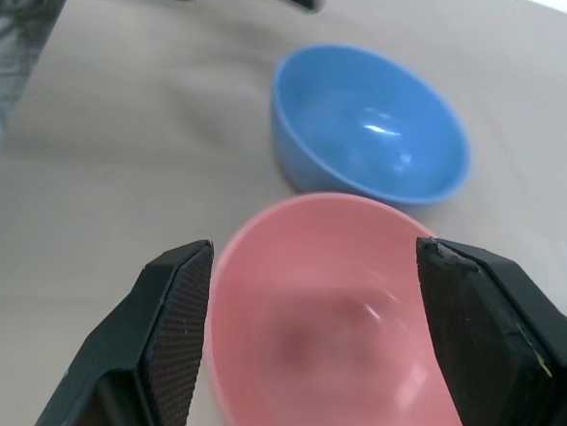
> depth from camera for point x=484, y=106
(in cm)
38.9cm
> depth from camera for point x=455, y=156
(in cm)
25.5cm
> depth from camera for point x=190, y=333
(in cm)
8.1cm
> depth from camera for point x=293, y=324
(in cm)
19.5cm
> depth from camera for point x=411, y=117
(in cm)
27.6cm
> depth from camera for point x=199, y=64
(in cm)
28.0cm
